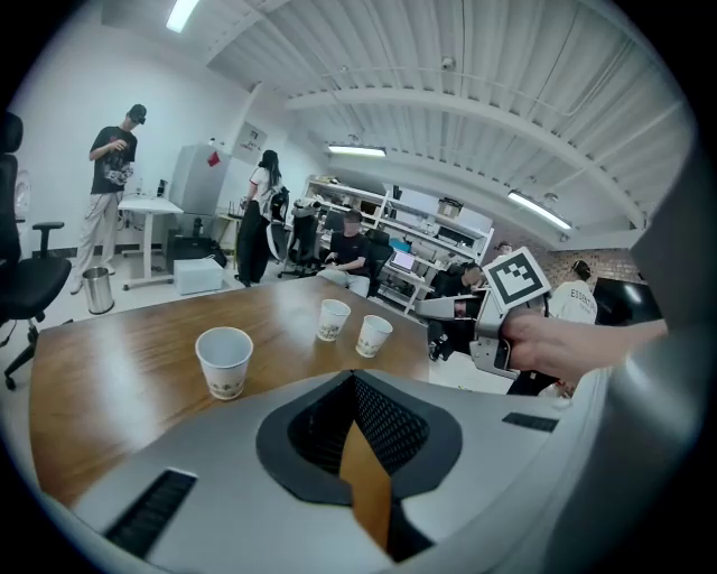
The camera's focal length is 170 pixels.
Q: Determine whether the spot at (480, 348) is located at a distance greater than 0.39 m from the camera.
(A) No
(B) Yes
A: (A)
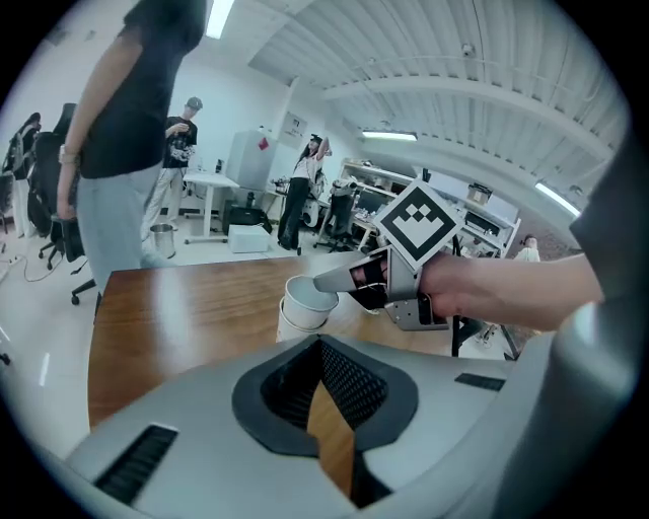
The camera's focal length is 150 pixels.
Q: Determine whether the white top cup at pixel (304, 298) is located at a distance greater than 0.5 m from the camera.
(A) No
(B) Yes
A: (A)
